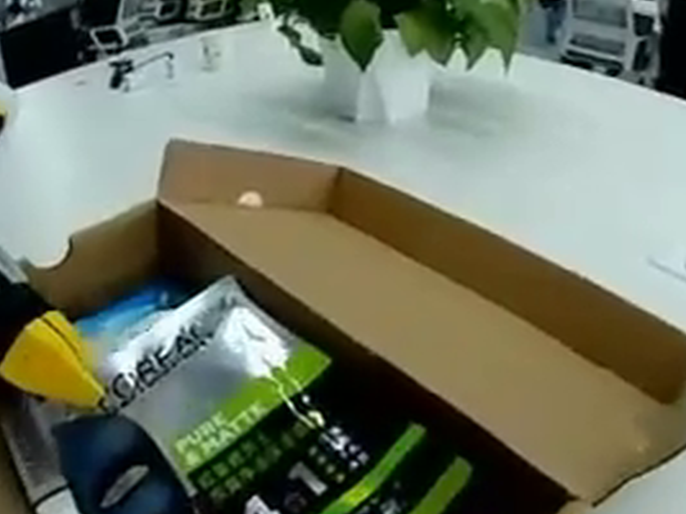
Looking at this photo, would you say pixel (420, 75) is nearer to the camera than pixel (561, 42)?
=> yes
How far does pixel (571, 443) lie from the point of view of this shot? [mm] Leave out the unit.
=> 174
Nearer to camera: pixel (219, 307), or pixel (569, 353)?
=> pixel (219, 307)
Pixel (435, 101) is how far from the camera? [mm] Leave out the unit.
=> 772
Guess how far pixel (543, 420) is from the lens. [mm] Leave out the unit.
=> 186
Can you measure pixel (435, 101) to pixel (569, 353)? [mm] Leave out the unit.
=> 566
